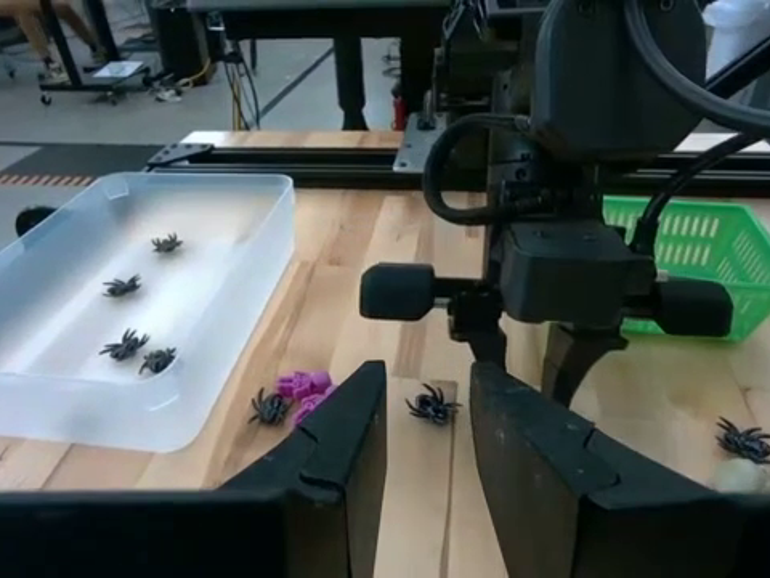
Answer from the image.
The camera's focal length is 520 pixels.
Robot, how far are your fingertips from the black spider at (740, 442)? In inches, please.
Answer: 10.5 inches.
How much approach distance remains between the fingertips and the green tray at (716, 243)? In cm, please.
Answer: 30.1 centimeters.
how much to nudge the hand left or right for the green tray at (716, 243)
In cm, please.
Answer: 25.2 centimeters to the right.
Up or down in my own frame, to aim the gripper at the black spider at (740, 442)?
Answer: Down.
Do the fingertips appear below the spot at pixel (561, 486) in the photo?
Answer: No.
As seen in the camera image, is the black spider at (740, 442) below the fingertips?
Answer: Yes.
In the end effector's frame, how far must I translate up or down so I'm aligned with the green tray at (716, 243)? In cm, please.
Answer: 4.6 centimeters down.
